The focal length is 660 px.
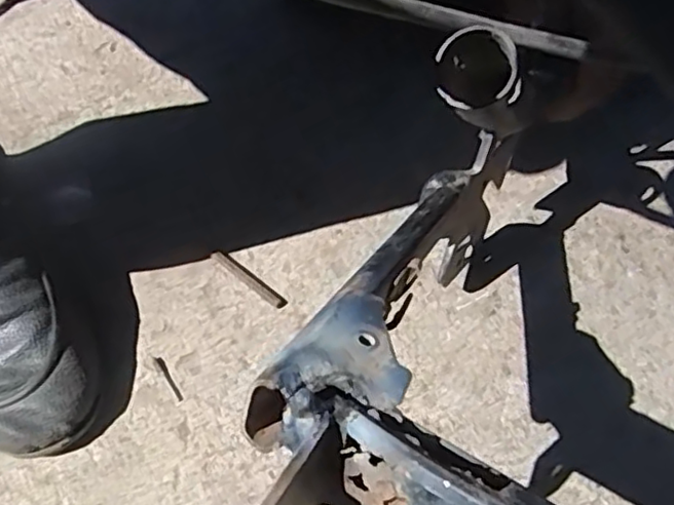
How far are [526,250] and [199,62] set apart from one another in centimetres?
32.8

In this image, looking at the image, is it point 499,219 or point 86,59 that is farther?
point 86,59

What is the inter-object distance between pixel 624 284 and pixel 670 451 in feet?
0.363

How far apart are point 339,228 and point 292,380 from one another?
27.1 cm

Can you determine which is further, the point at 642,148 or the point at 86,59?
the point at 86,59

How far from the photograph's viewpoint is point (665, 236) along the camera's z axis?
45.1cm

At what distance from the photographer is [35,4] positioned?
0.636m

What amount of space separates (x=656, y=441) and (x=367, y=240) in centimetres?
21.6

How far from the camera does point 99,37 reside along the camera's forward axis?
23.79 inches

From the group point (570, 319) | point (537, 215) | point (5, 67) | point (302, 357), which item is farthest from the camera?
point (5, 67)

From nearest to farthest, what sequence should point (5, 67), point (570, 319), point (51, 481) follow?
point (51, 481) < point (570, 319) < point (5, 67)

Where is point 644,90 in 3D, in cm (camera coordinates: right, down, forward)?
(24.4, -12.8, 52.3)

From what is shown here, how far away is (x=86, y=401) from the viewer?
1.243ft

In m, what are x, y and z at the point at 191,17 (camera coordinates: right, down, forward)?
(-0.139, -0.225, 0.631)

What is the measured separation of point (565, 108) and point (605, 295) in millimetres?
129

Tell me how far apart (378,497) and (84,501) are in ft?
0.773

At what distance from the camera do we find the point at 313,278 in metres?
0.446

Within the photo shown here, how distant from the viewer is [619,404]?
1.264ft

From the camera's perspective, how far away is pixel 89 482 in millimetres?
373

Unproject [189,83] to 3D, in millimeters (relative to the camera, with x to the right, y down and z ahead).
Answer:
(-126, -144, 561)

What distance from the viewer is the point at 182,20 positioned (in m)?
0.629

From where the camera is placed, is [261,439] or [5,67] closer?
[261,439]

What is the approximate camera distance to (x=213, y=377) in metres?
0.409
